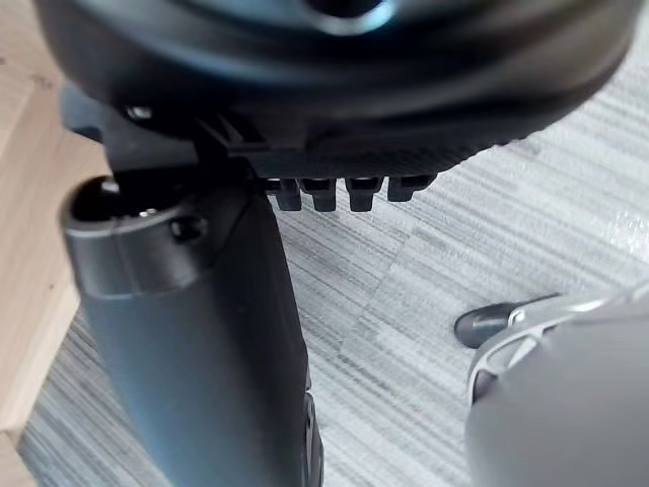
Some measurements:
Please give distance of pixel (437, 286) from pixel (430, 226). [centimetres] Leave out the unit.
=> 10.9
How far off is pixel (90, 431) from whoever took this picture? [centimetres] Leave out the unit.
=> 71.5
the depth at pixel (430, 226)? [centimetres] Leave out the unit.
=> 56.2
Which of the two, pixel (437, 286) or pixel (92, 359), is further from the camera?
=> pixel (92, 359)
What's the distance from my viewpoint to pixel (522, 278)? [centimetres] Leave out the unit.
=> 51.9
